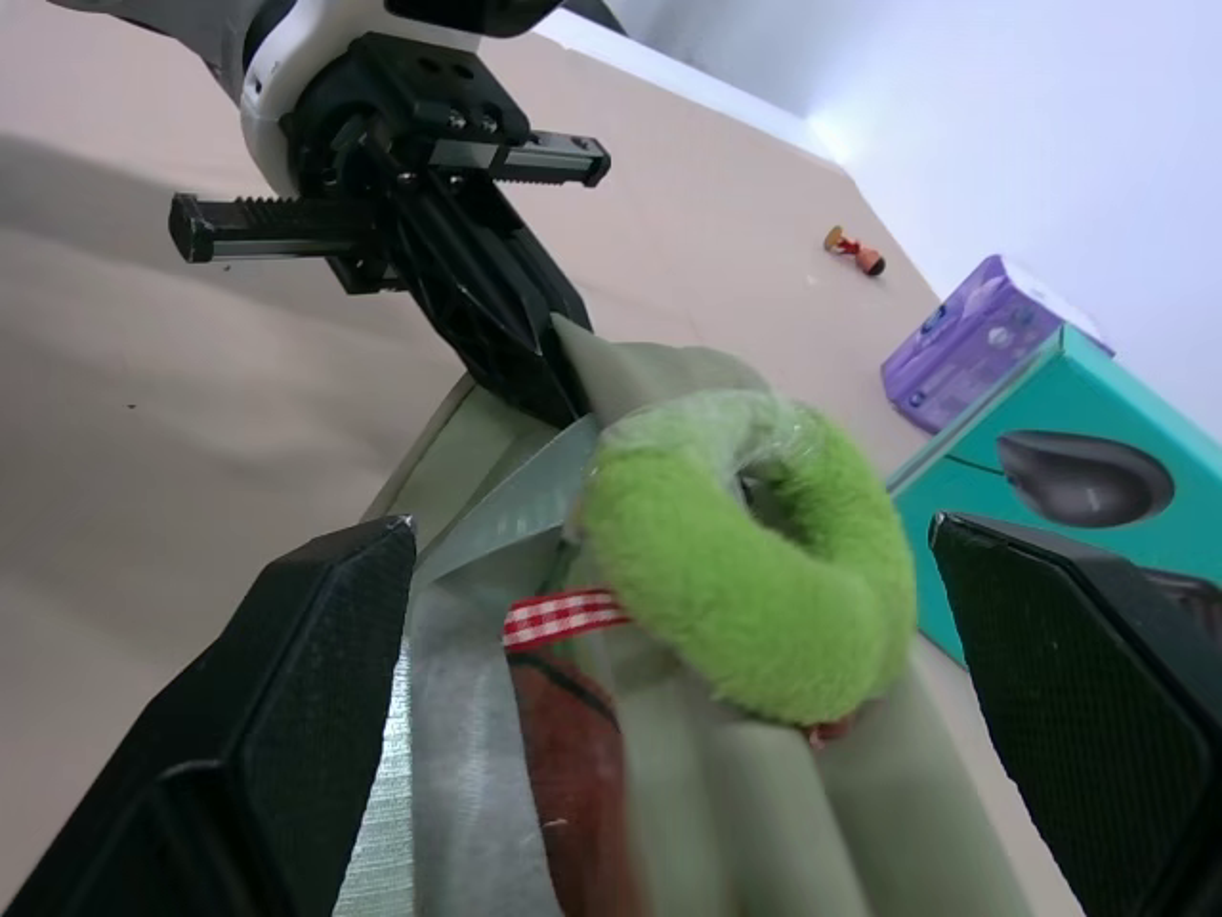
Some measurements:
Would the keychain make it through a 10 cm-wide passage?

yes

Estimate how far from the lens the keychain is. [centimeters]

approx. 11.4 cm

